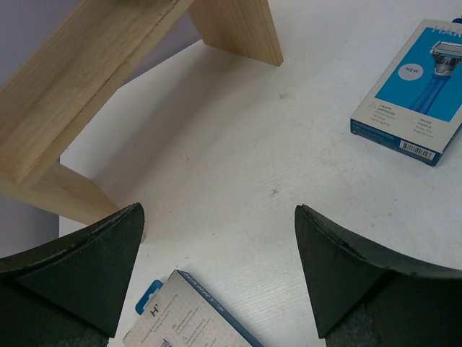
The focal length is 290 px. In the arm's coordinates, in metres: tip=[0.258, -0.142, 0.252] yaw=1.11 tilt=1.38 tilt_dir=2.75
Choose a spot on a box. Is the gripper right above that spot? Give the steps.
Box: at (409, 113)
Spot straight below the gripper: (295, 276)
Offset right in the picture ≈ 0.162 m
Offset up in the picture ≈ 0.178 m
Picture right, in the arm's axes = (cos(yaw), sin(yaw)) = (cos(1.11), sin(1.11)) = (0.445, 0.896)
Picture up, in the arm's axes = (-sin(yaw), cos(yaw)) = (-0.896, 0.445)
Move = offset right × picture right + offset up × picture up = 0.162 × (0.445, 0.896) + 0.178 × (-0.896, 0.445) = (-0.087, 0.224) m
Target = tip + move = (0.258, -0.142) + (-0.087, 0.224) = (0.171, 0.082) m
Distance to move = √((-0.087)² + 0.224²) = 0.240 m
Lined up (within 0.02 m)? 0.240 ≥ 0.02, so no
